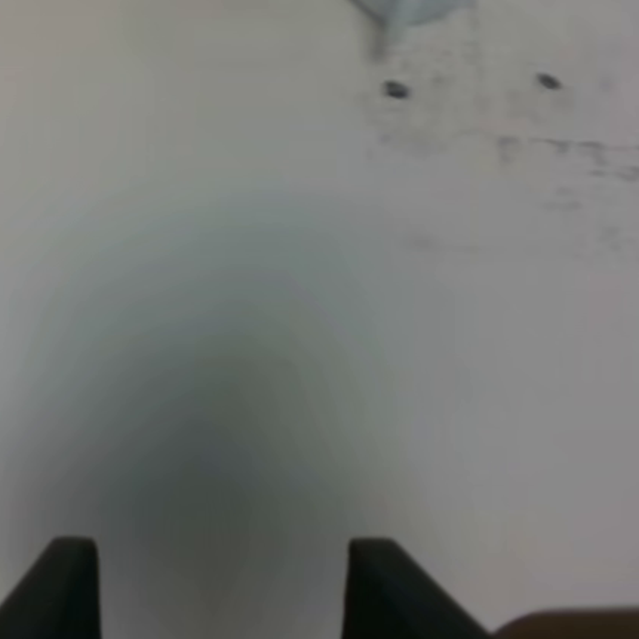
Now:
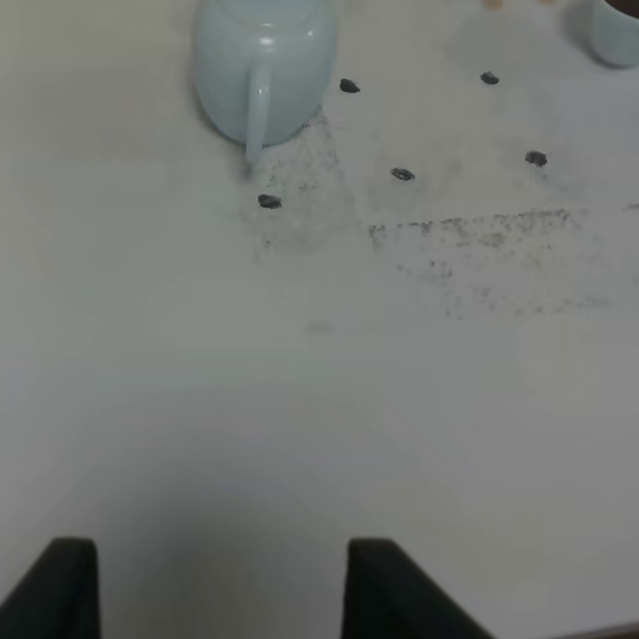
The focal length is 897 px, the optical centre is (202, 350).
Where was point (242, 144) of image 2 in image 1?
[379, 18]
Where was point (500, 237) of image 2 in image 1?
out of view
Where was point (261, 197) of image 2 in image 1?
[389, 83]
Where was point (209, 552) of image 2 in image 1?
[275, 458]
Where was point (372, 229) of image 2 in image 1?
[503, 139]
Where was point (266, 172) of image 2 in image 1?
[399, 55]
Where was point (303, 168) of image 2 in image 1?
[440, 56]
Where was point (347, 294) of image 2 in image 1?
[464, 208]
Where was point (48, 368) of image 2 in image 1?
[135, 237]
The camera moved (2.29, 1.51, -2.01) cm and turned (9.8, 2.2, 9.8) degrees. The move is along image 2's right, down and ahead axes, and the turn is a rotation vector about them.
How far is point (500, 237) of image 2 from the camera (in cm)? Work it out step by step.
Same point in image 1: out of view, so can't triangulate
Depth: about 42.8 cm
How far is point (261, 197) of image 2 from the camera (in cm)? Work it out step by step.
Same point in image 1: (389, 83)
Lens distortion: small
Without the rotation = (389, 83) rotated by (-9.8, -2.2, -9.8) degrees = (314, 220)
Disparity in x = 314 - 261 = 53 px
Pixels from centre = 314 - 202 = 112 px
Depth = (focal length * move right - pixels from centre * move ahead) / disparity = (897 * 2.29 - 112 * (-2.01)) / 53 = (2054.13 - (-225.12)) / 53 = 2279.25 / 53 = 43.0 cm
